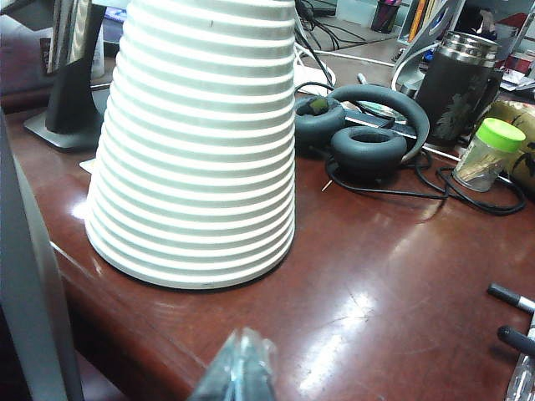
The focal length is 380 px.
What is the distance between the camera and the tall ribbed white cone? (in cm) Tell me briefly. About 21.3 centimetres from the camera.
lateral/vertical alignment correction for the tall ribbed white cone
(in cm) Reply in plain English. 3.8 centimetres left and 2.4 centimetres up in the end effector's frame.
